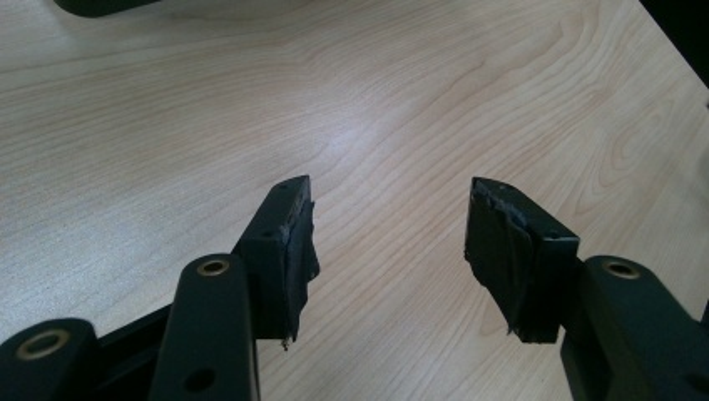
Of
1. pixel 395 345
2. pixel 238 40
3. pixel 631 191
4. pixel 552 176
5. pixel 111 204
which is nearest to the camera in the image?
pixel 111 204

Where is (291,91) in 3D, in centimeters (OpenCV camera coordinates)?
(-3.4, -5.9, 19.5)

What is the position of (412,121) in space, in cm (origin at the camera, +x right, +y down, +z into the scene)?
(3.5, -4.9, 22.4)

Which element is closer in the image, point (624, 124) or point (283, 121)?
point (283, 121)

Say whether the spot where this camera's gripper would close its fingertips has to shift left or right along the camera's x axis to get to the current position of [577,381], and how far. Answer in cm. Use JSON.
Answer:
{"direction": "right", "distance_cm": 3.2}

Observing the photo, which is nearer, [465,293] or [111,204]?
[111,204]

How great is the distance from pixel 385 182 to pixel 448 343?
0.292 feet

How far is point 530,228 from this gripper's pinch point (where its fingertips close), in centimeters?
4.6

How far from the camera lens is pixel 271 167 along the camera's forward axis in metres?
0.176

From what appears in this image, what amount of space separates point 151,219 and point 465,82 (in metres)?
0.216

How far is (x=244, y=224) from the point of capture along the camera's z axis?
6.36 inches

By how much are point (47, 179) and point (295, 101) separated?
0.112 meters

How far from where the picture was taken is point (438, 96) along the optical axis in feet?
0.791

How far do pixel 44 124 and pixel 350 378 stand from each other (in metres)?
0.163

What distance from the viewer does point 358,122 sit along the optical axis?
0.207m

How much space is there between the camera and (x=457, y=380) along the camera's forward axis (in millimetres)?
178

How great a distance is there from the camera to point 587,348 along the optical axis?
0.065 m

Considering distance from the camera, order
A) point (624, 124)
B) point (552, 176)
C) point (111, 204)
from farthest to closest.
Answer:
1. point (624, 124)
2. point (552, 176)
3. point (111, 204)

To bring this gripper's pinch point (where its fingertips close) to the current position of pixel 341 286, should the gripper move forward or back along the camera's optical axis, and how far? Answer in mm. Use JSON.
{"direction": "forward", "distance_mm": 58}

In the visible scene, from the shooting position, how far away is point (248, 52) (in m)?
0.192

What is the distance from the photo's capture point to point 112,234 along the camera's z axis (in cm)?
14.0

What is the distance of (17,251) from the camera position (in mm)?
126

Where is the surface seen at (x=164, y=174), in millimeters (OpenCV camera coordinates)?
(-81, -11, 155)

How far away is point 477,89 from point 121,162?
0.736 ft

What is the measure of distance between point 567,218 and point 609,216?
48 mm

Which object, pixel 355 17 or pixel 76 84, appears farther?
pixel 355 17

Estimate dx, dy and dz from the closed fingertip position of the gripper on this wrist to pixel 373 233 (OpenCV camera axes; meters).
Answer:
(0.000, 0.015, 0.075)
